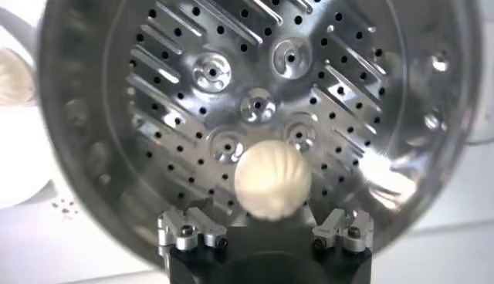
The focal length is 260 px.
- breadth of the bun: 7.0 cm
